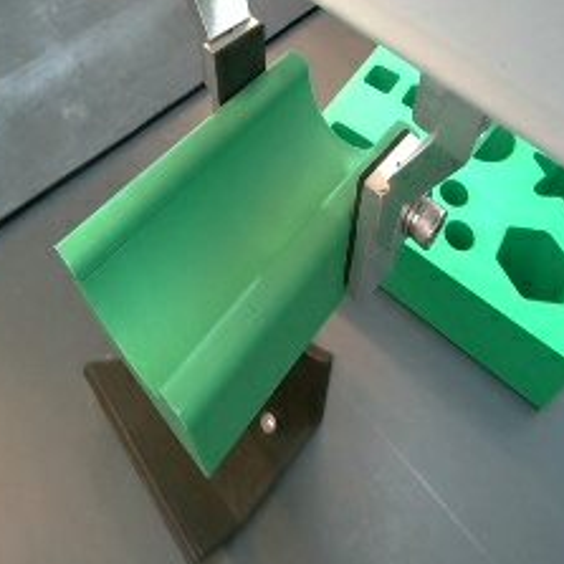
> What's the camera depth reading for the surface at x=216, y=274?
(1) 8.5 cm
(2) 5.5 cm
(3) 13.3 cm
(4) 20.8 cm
(3)
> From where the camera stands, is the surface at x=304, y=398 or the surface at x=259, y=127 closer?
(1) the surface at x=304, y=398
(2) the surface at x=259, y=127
(2)
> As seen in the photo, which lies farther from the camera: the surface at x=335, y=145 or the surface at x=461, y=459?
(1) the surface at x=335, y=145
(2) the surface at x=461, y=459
(2)
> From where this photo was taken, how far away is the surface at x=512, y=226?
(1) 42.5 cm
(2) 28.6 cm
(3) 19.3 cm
(2)
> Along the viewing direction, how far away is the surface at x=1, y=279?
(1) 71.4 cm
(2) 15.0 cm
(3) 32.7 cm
(3)
